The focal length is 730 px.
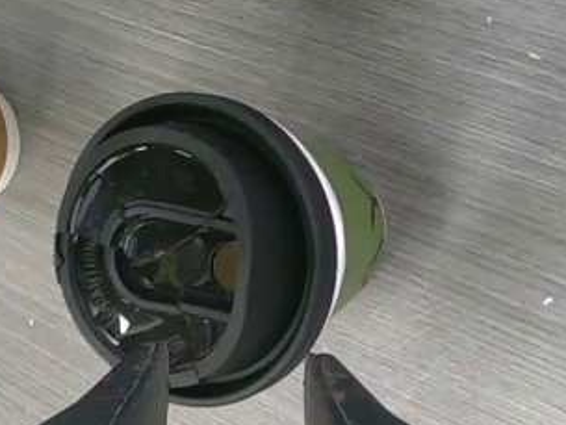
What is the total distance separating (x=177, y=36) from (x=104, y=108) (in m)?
0.050

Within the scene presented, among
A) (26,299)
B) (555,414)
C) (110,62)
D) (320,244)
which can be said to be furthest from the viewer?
(26,299)

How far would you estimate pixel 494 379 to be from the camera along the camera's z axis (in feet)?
0.935

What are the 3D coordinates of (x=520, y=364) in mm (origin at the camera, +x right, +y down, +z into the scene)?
(92, 59, 281)

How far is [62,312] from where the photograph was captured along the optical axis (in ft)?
1.186

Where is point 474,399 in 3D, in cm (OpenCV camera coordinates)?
(7.6, 7.5, 28.8)

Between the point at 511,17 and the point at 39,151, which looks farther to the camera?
the point at 39,151

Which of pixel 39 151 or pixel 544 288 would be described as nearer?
pixel 544 288

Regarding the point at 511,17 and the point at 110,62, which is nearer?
the point at 511,17

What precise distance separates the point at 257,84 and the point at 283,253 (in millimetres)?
150

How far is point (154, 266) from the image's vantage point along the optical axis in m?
0.199

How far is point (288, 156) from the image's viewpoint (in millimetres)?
190

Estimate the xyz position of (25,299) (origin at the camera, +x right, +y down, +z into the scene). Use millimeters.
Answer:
(-135, 46, 370)

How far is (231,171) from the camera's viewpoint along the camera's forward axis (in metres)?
0.182

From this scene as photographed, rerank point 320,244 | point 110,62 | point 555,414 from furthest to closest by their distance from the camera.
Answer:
point 110,62, point 555,414, point 320,244

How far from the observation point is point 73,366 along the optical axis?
0.360 meters

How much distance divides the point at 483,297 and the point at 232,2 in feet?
0.535

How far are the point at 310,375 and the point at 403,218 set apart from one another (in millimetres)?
178

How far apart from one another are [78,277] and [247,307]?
0.059 m

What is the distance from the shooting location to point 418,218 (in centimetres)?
29.5

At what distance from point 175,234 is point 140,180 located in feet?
0.059

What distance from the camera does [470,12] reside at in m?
0.287

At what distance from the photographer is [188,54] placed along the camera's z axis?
0.331m
